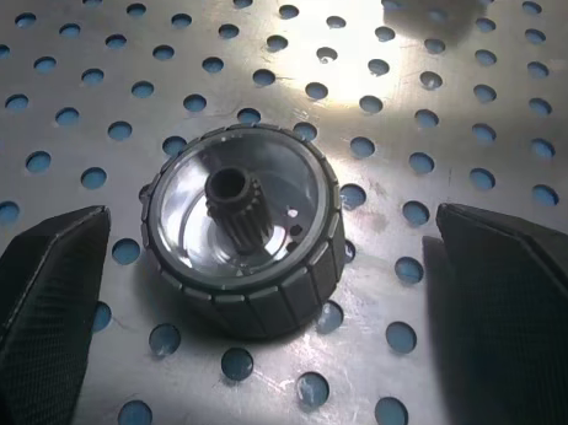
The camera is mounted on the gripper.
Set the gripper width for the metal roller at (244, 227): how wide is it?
3.9 cm

